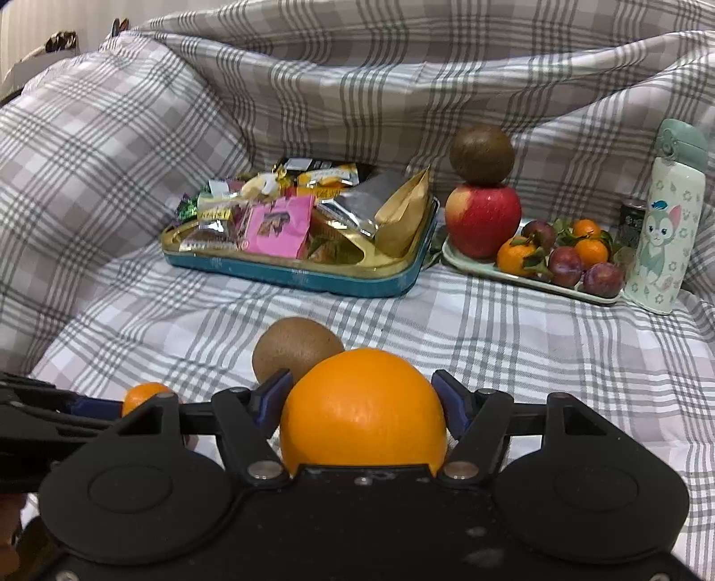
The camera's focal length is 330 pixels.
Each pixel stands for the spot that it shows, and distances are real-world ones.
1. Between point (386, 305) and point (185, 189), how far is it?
13.0 inches.
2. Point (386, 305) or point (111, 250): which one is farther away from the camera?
Point (111, 250).
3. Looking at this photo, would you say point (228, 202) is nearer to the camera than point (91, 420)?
Nope.
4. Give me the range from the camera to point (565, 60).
9.2 inches.
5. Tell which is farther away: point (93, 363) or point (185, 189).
Point (185, 189).
